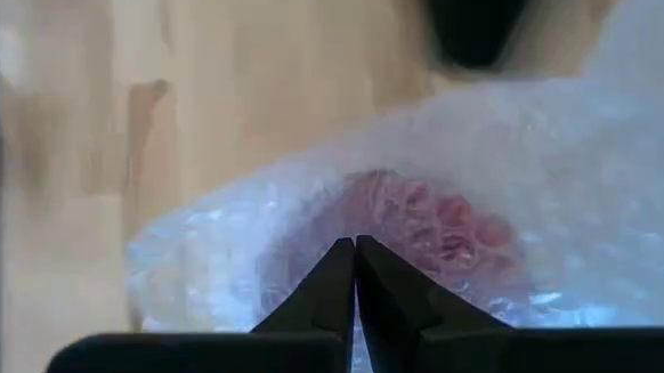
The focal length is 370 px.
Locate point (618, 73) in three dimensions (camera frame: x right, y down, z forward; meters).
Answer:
(0.168, -0.066, 0.219)

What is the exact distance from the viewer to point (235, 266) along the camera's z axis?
0.768 ft

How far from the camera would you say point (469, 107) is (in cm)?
23.0

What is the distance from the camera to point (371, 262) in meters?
0.084

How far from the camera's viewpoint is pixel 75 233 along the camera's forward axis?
249mm

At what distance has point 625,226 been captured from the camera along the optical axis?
21.3cm

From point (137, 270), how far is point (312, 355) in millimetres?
248

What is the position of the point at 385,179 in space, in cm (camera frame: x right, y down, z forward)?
(3.2, -0.4, 22.9)

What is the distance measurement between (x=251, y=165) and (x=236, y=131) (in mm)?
25

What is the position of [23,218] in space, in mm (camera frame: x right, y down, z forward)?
(-219, 23, 255)

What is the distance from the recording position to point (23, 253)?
252 millimetres

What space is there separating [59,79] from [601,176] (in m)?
0.365

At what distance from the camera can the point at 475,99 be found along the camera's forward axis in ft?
0.752

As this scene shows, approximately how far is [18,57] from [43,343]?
8.17 inches

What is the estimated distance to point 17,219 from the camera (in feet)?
0.837

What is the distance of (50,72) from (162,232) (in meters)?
0.148

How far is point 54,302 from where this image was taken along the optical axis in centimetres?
24.6

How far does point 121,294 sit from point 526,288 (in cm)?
25.4
